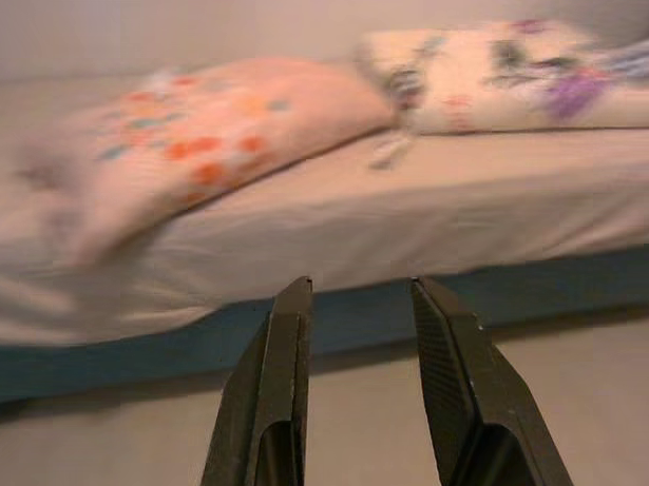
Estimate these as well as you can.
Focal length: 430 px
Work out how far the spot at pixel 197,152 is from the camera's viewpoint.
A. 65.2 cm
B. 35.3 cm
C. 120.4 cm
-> A
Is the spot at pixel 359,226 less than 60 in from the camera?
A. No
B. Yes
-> B
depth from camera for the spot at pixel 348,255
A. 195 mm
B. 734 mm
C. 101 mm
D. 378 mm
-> B
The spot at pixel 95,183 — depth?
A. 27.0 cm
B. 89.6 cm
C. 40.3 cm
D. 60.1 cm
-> D
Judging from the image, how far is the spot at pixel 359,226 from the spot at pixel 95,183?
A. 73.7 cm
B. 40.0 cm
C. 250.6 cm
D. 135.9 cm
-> B
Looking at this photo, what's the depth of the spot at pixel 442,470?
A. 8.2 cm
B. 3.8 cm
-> A
